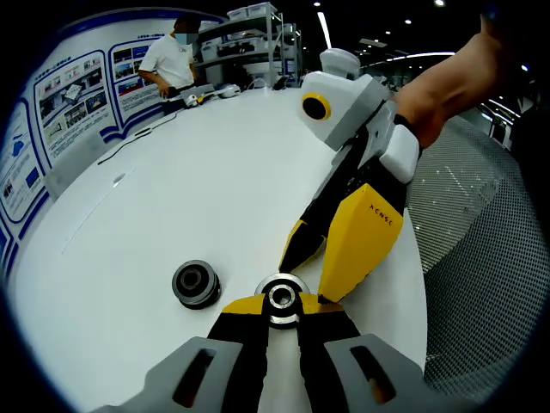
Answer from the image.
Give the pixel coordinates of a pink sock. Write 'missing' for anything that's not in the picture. missing
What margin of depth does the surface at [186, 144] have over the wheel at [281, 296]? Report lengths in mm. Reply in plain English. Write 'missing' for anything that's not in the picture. The surface at [186, 144] is more remote from the camera than the wheel at [281, 296] by 280 mm.
